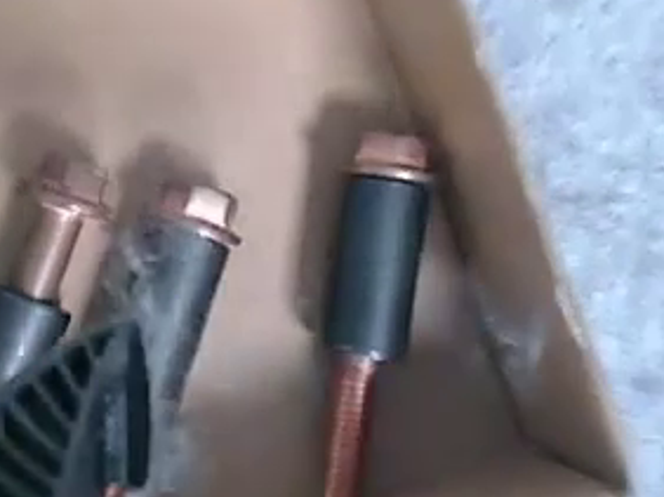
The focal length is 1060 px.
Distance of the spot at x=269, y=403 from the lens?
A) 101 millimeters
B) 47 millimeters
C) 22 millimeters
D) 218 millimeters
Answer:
D) 218 millimeters
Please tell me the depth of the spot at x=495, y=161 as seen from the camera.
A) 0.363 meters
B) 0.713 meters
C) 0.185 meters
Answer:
C) 0.185 meters
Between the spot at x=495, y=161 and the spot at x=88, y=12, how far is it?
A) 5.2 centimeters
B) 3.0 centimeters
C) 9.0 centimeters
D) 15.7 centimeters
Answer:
C) 9.0 centimeters
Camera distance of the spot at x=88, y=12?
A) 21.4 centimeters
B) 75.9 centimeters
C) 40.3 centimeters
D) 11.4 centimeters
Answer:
A) 21.4 centimeters
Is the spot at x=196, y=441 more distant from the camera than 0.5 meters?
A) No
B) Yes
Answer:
A) No
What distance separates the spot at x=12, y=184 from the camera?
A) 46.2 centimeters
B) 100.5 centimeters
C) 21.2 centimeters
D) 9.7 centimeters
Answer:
C) 21.2 centimeters
